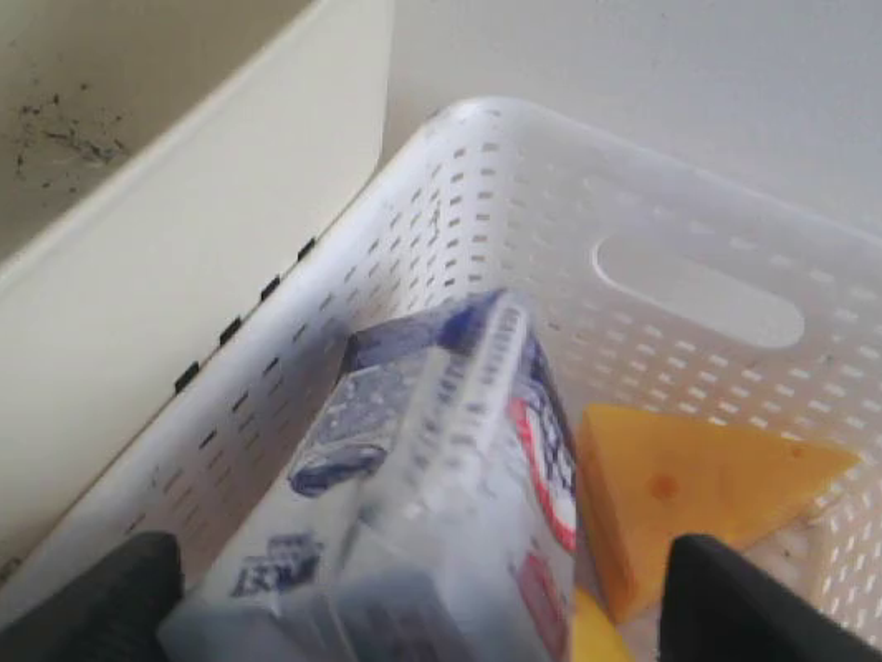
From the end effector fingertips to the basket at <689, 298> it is 0.12 m.
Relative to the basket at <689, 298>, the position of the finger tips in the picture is lower.
